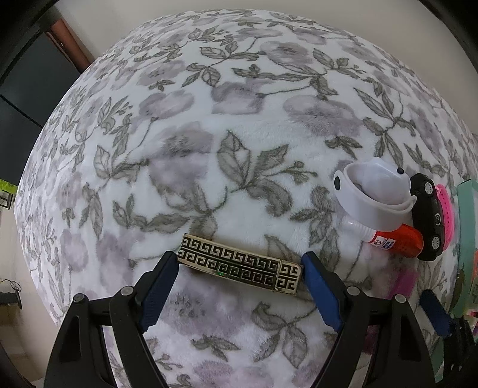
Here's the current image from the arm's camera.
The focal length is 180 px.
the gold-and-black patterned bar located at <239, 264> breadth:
19 mm
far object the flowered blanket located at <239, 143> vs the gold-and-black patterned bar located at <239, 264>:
the flowered blanket
